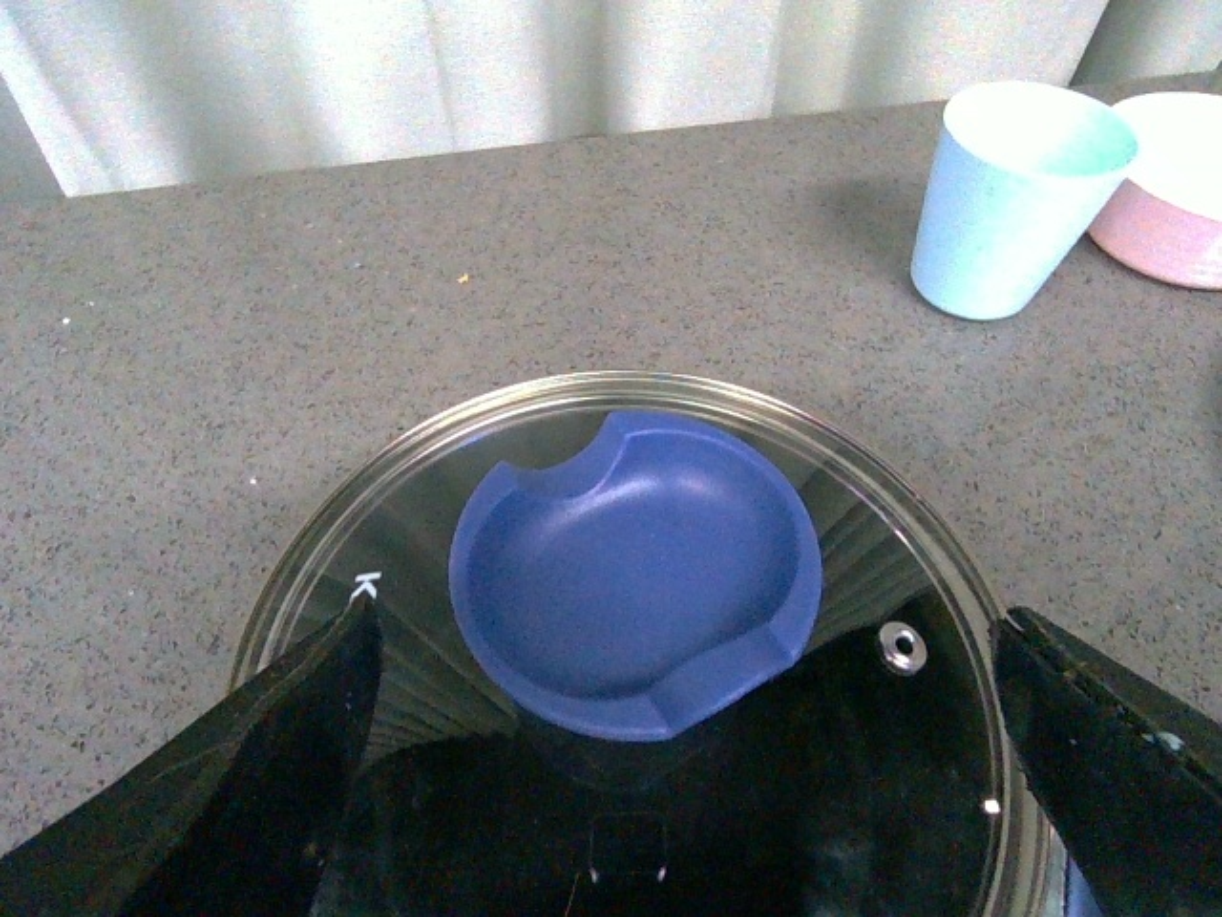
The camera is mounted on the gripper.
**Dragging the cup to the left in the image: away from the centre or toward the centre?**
toward the centre

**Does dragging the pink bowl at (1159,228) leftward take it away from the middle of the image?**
no

